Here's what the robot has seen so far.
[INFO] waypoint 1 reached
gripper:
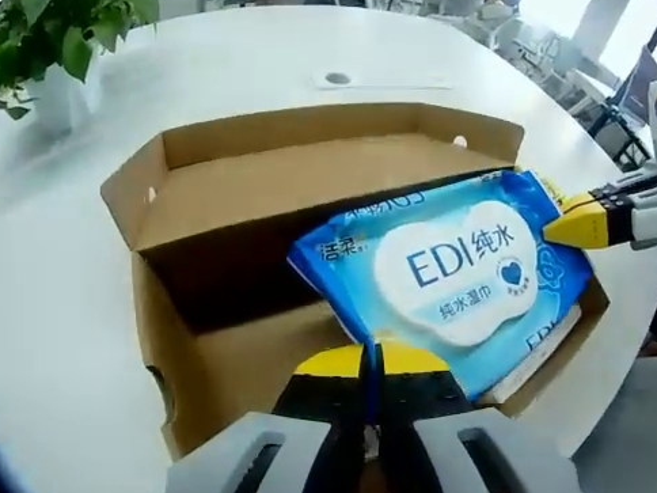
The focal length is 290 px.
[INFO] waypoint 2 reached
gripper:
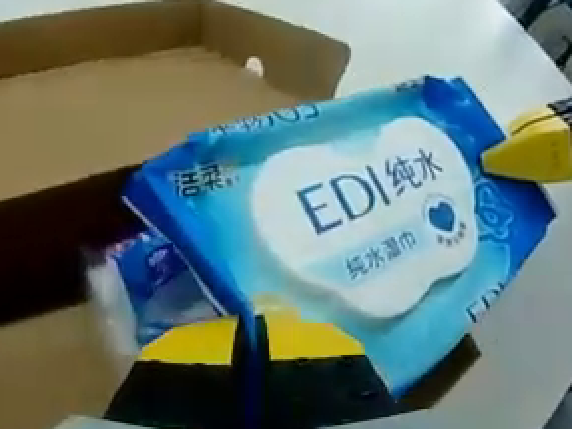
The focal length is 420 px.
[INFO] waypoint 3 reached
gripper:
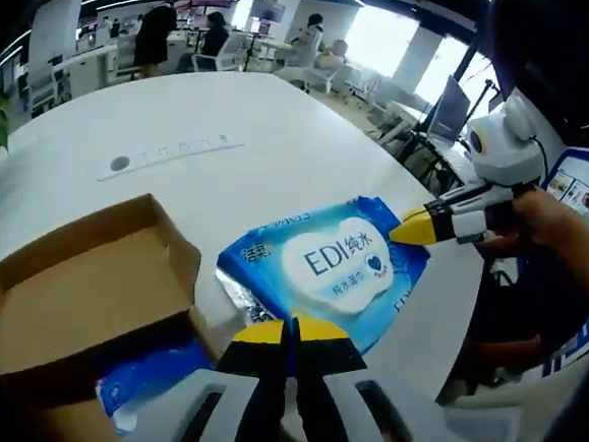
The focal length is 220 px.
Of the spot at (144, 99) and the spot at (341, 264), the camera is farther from the spot at (144, 99).
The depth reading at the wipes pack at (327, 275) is 14.4 centimeters.
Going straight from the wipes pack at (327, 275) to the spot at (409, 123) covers 214.8 centimeters.
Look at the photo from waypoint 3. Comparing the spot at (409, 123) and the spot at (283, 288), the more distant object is the spot at (409, 123).
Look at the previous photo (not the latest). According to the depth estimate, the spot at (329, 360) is 9.3 centimeters from the camera.
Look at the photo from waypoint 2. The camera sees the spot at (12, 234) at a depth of 15.6 centimeters.
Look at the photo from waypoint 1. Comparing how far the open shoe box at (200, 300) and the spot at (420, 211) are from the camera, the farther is the open shoe box at (200, 300).
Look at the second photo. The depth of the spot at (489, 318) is 31.0 centimeters.
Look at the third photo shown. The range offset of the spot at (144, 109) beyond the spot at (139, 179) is 13.1 centimeters.
